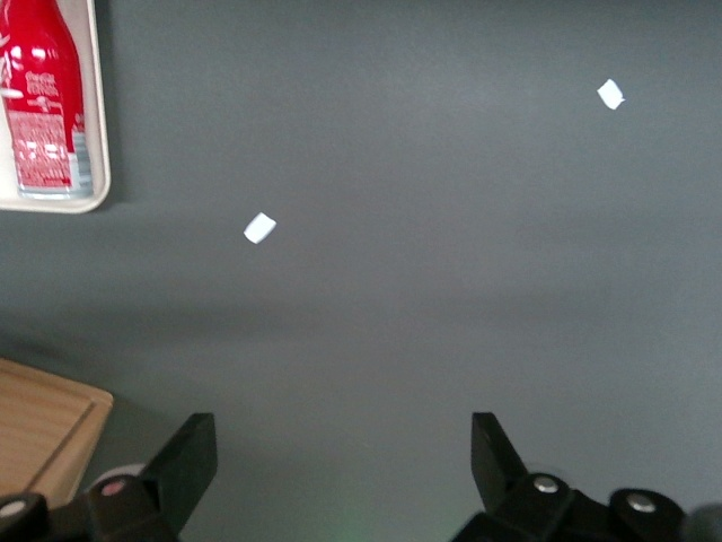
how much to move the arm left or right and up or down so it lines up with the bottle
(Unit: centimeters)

23.8 to the left / 17.2 up

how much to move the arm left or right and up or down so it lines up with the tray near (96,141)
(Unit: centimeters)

22.7 to the left / 13.7 up

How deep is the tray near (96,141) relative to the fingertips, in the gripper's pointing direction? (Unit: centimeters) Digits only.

23.9

